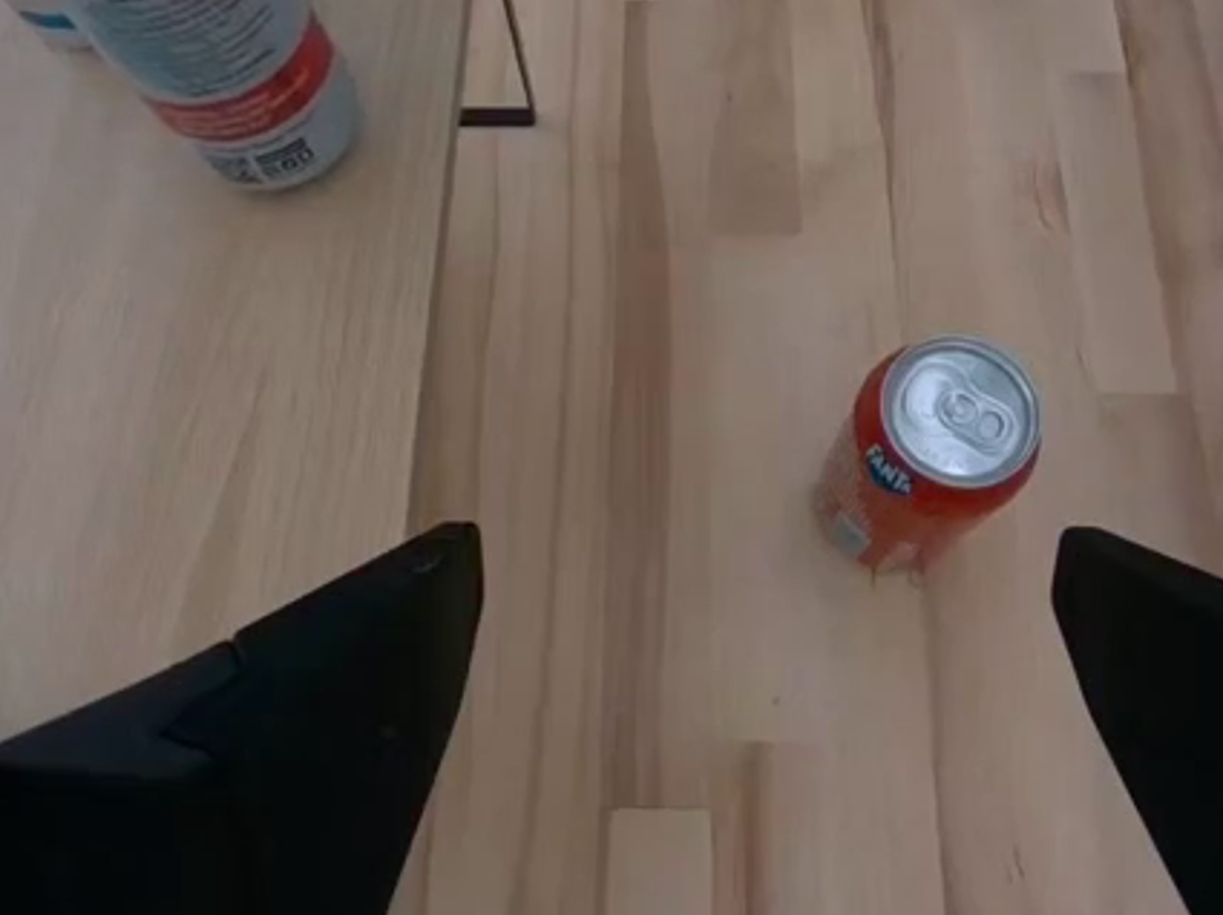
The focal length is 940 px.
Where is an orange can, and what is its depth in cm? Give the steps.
Pixel: (936, 456)
Edges: (861, 389), (989, 517)
Size in pixels = sqrt((989 - 861)**2 + (517 - 389)**2) = 181 px
True size ~ 6.1 cm
Depth = focal length * true size / size in pixels = 940 * 6.1 / 181 = 31.7 cm
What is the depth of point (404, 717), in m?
0.084
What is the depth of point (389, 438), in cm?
28.1
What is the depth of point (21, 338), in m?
0.291
